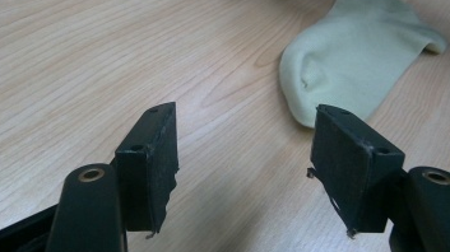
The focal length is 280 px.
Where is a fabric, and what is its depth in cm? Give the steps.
Position in the image: (347, 59)
Edge pixels: (316, 24), (386, 95)
Apparent span = √((386 − 316)² + (95 − 24)²) = 100 px
True span ≈ 6.8 cm
Distance from the camera = focal length × true span / apparent span = 280 × 6.8 / 100 = 19.0 cm
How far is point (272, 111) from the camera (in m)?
0.159
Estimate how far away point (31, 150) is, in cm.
12.2
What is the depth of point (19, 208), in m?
0.108
